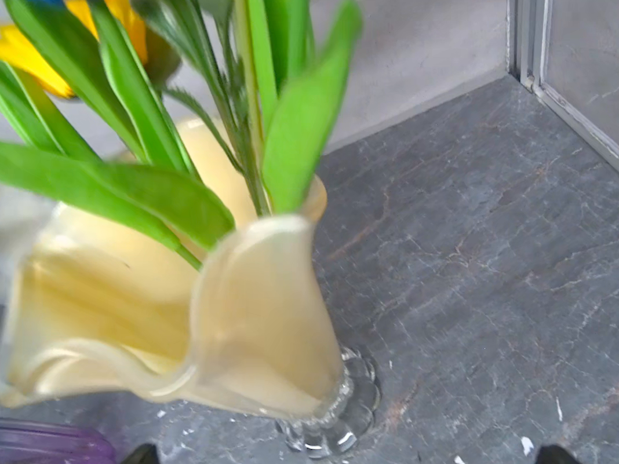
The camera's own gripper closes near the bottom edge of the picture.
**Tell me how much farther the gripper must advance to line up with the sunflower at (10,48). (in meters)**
0.102 m

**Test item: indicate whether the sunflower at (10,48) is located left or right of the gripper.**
left

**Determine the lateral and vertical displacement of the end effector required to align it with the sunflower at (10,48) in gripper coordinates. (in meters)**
0.135 m to the left, 0.082 m up

